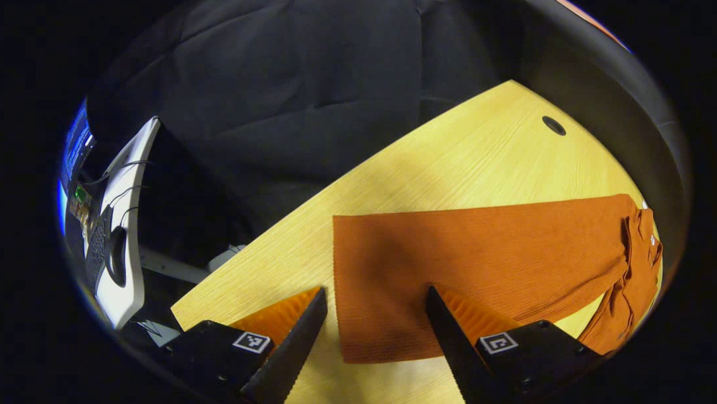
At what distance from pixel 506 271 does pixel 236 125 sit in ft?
1.93

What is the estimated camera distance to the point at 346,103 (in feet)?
1.51

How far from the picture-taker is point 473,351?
0.06 meters

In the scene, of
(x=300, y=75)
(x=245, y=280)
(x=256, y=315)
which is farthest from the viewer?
(x=300, y=75)

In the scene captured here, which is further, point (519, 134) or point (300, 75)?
point (300, 75)

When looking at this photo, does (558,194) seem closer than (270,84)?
Yes

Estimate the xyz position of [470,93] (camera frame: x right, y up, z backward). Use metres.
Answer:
(0.271, 0.314, -0.411)

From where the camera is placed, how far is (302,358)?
8.2 centimetres

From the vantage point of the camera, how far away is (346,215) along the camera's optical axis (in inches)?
6.74

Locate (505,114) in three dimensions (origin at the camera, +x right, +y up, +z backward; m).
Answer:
(0.225, 0.159, -0.246)

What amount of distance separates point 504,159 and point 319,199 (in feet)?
0.68

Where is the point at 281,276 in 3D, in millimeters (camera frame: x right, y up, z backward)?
(-61, -65, -148)

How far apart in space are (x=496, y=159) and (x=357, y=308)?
21.9cm

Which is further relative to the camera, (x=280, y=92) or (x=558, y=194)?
(x=280, y=92)

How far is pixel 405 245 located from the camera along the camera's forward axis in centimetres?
15.4

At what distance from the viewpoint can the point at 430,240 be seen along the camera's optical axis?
154 millimetres

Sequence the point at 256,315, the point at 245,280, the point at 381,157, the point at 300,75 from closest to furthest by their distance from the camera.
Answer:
1. the point at 256,315
2. the point at 245,280
3. the point at 381,157
4. the point at 300,75

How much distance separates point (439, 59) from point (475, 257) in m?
0.47

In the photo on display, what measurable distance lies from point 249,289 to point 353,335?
0.299 ft

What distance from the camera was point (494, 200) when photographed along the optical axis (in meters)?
0.17

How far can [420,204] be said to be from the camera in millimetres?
172

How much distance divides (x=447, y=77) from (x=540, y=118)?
24.7 centimetres

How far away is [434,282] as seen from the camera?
0.14 metres
